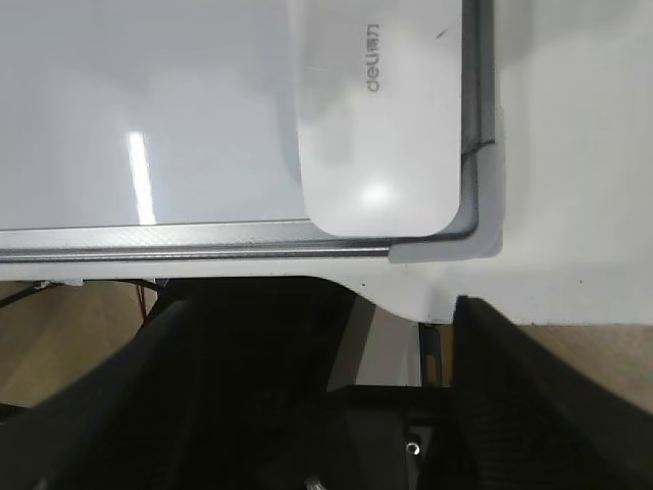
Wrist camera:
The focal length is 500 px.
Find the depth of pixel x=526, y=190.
About 22 centimeters
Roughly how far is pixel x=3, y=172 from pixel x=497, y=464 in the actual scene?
About 27 centimeters
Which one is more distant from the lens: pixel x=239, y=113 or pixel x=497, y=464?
Pixel x=239, y=113
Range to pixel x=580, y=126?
About 21 centimeters
